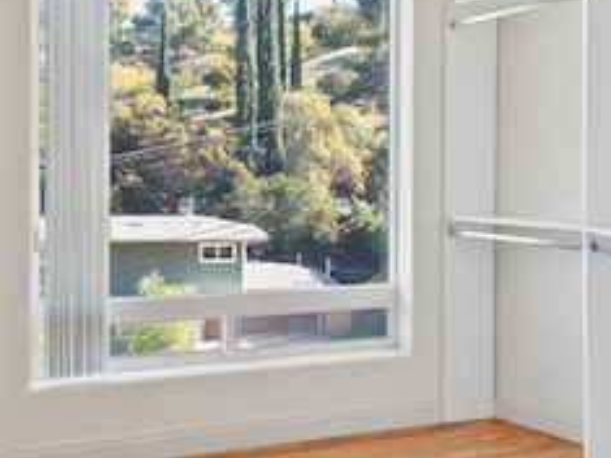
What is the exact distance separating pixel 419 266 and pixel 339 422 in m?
0.88

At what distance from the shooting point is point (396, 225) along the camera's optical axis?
356 cm

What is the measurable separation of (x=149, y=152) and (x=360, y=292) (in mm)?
1293

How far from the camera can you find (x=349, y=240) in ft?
11.4

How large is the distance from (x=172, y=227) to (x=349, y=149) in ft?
3.28

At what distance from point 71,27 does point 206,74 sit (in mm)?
653

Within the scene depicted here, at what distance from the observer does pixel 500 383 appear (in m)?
3.71

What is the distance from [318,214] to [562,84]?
134 centimetres

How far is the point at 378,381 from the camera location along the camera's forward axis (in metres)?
3.47

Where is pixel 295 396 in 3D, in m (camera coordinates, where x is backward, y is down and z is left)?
(-3.29, 0.79, 0.07)

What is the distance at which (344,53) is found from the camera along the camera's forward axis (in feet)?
11.1

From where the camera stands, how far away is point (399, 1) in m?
3.46

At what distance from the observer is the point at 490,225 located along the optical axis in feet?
11.7

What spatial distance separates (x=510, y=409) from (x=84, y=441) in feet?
7.07

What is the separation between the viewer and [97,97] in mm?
2812

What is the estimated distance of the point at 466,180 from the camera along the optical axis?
11.7ft

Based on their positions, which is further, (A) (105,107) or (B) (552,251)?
(B) (552,251)

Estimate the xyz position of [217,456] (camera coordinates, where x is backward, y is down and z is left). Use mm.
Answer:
(-3108, 1024, 421)

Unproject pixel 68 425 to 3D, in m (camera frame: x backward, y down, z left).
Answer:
(-2.87, 0.84, 1.03)
